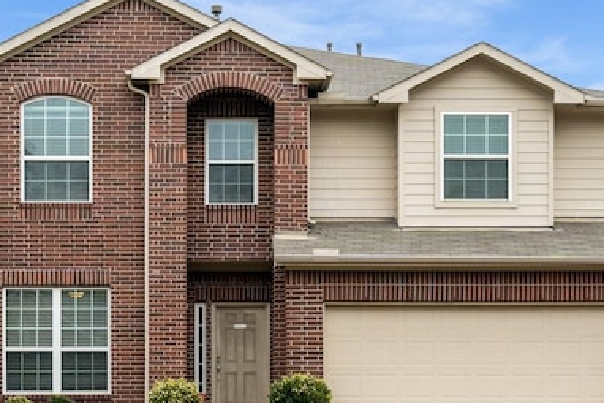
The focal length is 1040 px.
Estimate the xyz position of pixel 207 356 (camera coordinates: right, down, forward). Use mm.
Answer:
(-1753, 2887, 19311)

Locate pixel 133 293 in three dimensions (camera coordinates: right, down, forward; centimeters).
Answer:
(-306, 166, 1881)

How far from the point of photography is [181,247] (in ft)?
60.1

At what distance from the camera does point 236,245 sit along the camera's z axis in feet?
61.8

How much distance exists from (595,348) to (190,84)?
27.7 feet

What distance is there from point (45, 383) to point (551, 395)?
8957 mm

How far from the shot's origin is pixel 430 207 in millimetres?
18942

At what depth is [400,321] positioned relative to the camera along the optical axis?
1790 cm

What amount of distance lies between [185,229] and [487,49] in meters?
6.31

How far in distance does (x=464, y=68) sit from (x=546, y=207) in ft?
9.65

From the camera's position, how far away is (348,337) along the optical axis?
17812 mm

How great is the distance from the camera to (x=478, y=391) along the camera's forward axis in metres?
17.8

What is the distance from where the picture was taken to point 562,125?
19.8 meters

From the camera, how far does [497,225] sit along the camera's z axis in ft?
62.2

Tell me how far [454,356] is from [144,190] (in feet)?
20.6

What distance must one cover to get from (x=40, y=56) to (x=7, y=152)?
1882mm

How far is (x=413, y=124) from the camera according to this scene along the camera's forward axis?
19016mm

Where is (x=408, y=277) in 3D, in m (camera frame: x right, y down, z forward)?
(1.81, 1.29, 17.72)
